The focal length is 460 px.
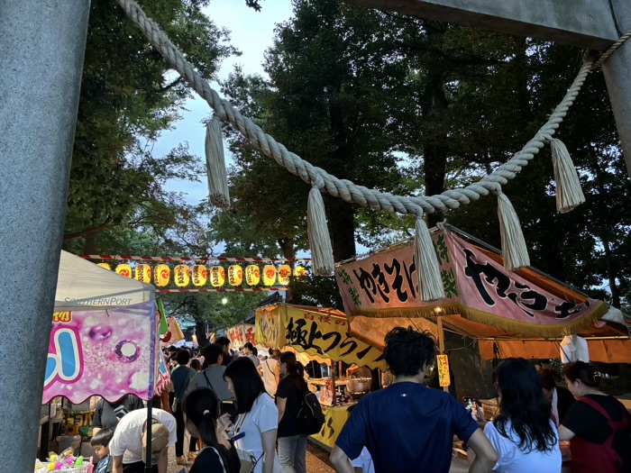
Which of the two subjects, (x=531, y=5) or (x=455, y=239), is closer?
(x=531, y=5)

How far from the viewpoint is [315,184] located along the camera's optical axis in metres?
2.56

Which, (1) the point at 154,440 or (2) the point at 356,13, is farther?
(2) the point at 356,13

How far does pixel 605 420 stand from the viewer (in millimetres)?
3018

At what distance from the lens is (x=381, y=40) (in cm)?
1020

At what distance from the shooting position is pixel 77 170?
5.97 metres

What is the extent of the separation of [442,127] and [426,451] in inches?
281

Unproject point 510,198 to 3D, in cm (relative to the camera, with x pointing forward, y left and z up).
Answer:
(716, -303, 59)

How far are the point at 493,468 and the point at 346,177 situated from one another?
837 centimetres

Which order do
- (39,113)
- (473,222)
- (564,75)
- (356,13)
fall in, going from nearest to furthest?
(39,113) → (564,75) → (473,222) → (356,13)

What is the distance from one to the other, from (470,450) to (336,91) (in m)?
10.0

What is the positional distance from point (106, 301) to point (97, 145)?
4.04 metres

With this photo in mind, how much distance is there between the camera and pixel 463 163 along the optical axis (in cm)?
1113

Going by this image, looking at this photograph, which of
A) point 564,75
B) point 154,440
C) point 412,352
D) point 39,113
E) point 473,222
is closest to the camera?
point 39,113

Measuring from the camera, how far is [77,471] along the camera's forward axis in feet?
12.9

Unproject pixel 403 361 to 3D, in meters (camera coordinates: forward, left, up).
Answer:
(2.24, -0.43, -0.61)

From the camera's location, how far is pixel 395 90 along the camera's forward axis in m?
10.4

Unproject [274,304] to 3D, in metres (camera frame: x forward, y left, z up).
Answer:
(8.70, 0.77, -1.29)

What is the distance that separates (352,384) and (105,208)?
576 centimetres

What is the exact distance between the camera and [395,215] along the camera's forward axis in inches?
553

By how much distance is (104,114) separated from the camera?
6211mm

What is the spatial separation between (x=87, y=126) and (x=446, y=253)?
16.3ft

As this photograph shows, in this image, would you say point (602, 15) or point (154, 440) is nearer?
point (602, 15)
